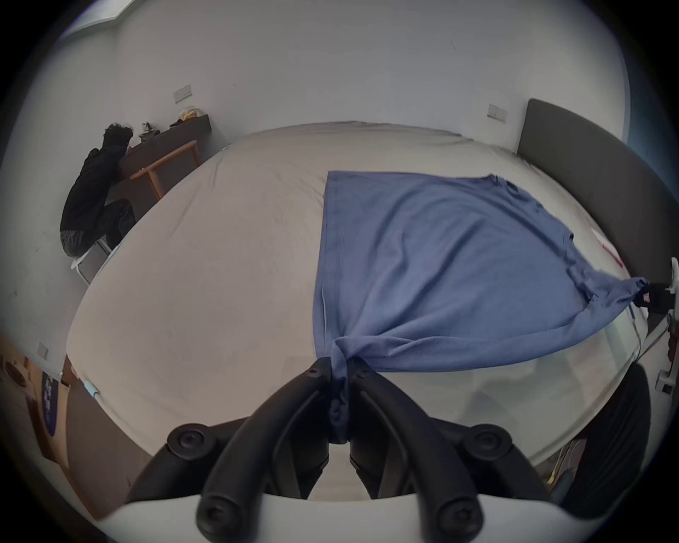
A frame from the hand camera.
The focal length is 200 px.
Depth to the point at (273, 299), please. Roughly 24.1 centimeters from the viewpoint.
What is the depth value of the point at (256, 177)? I'd say 49.2 centimeters.
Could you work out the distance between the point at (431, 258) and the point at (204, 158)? approx 172.7 centimeters
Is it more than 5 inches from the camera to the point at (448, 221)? Yes.
